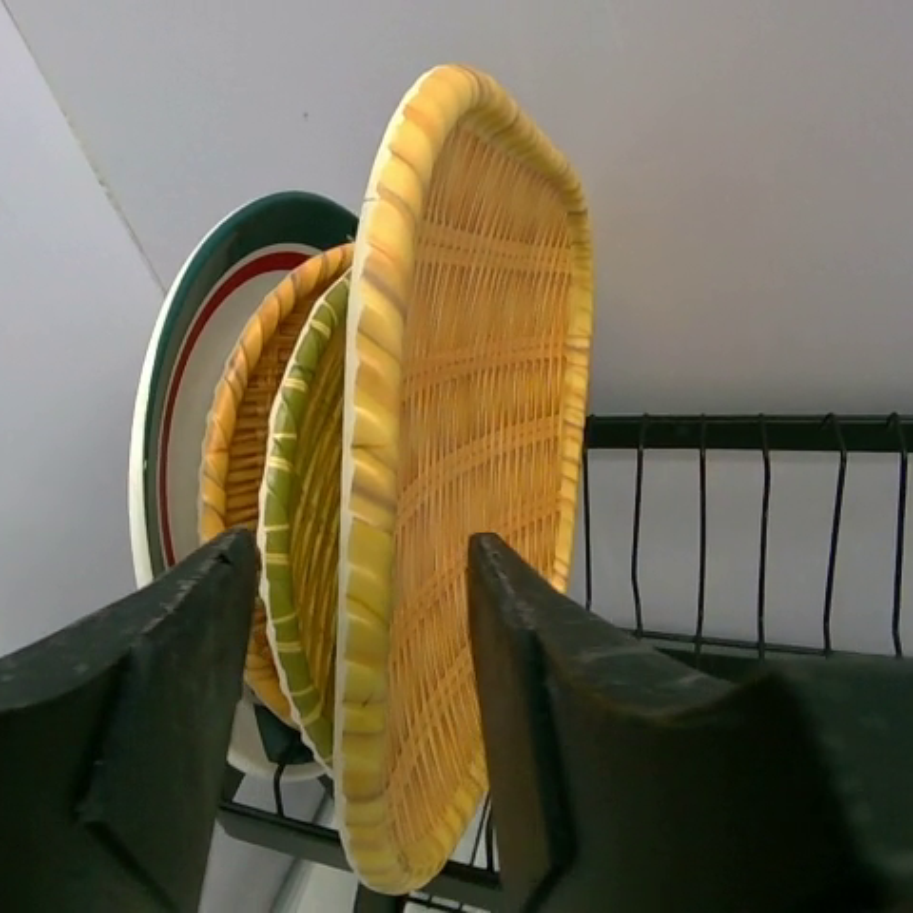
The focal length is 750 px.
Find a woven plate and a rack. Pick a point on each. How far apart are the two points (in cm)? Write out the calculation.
Woven plate: at (516, 322), depth ≈ 24.0 cm
Rack: at (769, 436), depth ≈ 30.1 cm
Difference across the image ≈ 11.9 cm
Depth difference = 30.1 - 24.0 = 6.1 cm
Straight-line distance = √(difference across the image² + depth difference²) = √(11.9² + 6.1²) = 13.4 cm
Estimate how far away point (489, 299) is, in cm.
21.3
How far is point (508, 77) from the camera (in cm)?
25.2
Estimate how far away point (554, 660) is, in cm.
8.2
